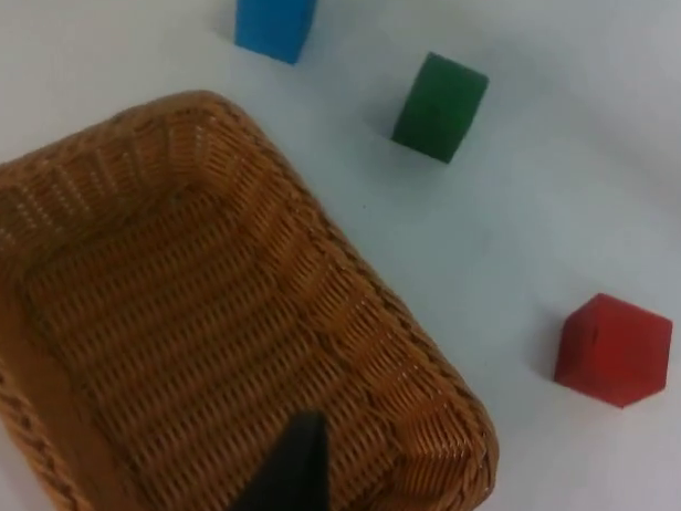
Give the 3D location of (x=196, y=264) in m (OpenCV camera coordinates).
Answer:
(-0.091, 0.006, 0.427)

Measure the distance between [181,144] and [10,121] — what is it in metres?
0.129

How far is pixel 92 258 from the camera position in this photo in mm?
418

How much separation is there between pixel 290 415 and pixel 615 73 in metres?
0.409

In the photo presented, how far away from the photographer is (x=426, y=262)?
1.531 feet

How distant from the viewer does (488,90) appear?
55.1cm

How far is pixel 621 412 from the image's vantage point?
1.437ft

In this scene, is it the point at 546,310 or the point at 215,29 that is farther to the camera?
the point at 215,29

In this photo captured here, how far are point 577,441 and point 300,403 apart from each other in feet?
0.580

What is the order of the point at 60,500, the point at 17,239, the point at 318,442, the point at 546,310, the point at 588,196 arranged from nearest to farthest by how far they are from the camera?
the point at 318,442 < the point at 60,500 < the point at 17,239 < the point at 546,310 < the point at 588,196

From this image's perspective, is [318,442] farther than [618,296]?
No

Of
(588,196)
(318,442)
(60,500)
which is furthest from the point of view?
(588,196)

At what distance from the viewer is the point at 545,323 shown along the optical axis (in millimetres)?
460

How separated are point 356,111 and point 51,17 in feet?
0.772

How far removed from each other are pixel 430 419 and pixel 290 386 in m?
0.085

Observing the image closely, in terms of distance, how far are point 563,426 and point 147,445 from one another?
0.828 feet

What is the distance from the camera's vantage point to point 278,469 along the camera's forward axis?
0.092 meters

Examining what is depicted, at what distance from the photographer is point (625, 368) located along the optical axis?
0.403 m

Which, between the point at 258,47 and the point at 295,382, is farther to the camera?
the point at 258,47

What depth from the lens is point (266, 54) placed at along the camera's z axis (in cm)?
52.7

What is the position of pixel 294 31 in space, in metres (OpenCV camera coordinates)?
(-0.033, -0.163, 0.501)

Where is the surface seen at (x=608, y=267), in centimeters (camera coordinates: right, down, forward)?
(19.3, 0.8, 48.9)

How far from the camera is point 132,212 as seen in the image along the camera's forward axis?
0.434m
